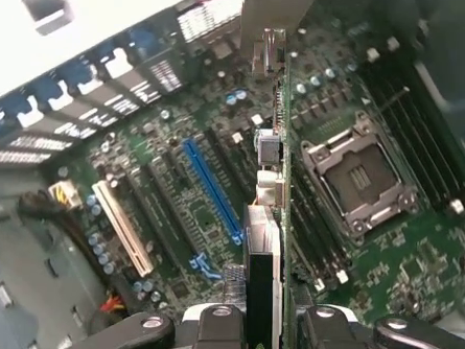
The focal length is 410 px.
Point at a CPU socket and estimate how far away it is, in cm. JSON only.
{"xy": [350, 167], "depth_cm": 35.5}
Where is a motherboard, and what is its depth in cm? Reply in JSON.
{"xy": [397, 228], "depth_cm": 35.7}
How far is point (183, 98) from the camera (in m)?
0.357
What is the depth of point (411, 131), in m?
0.360
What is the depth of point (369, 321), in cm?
35.3
